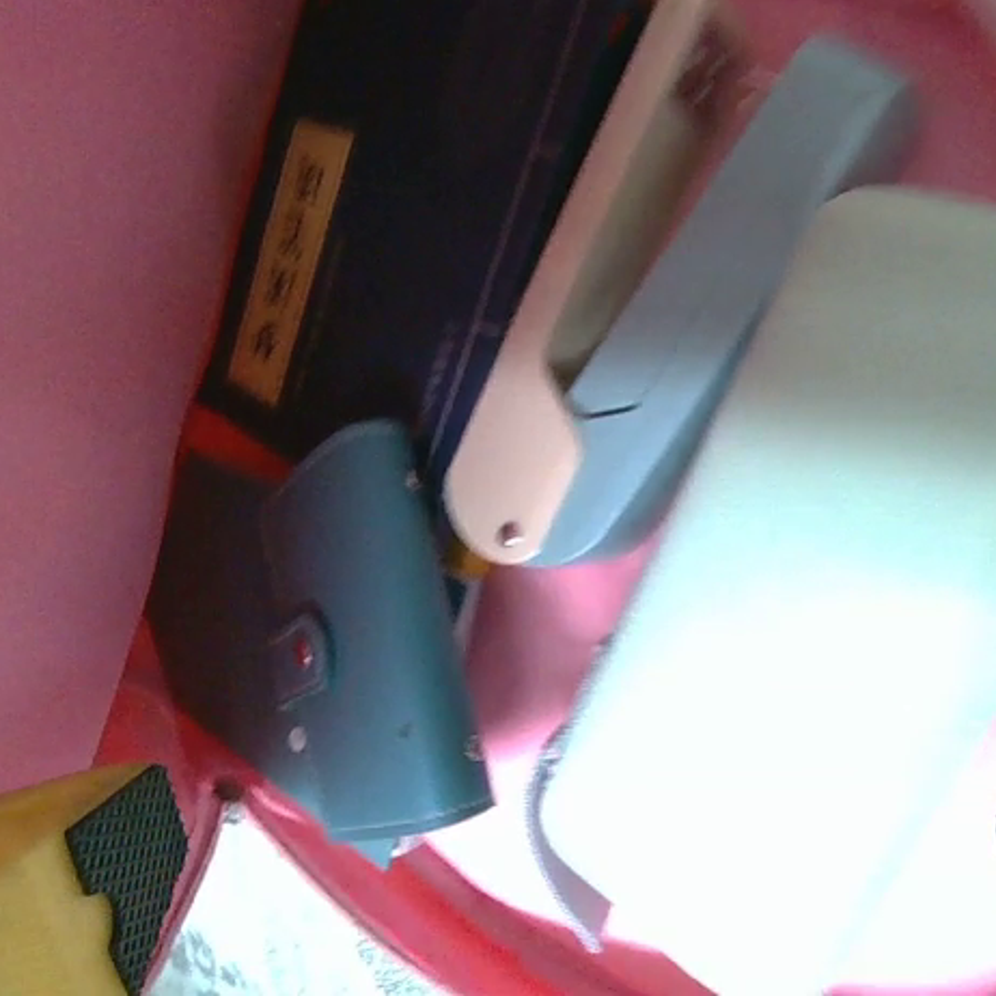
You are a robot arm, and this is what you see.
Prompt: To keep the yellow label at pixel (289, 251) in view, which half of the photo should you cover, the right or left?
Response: right

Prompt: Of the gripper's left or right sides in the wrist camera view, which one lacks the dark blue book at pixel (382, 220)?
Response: right

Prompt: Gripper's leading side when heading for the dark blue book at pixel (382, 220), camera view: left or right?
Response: left

